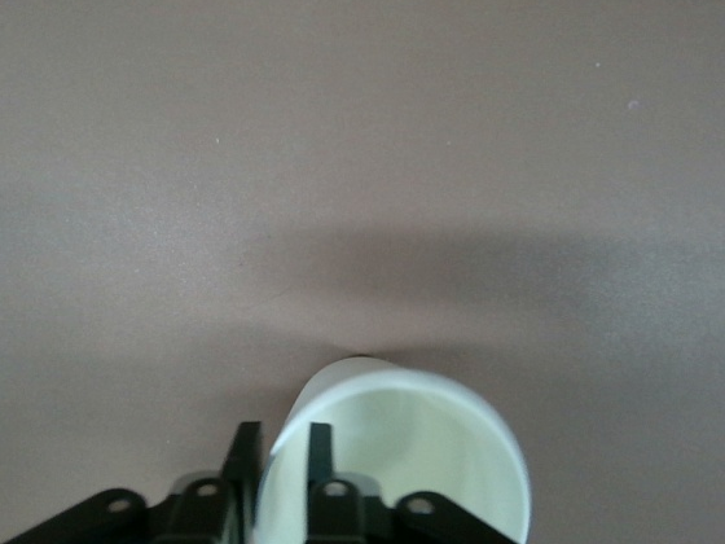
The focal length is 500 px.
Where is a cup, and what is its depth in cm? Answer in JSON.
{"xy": [416, 430], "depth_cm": 19.9}
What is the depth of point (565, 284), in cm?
21.5
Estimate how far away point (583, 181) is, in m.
0.21
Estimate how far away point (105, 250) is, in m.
0.22
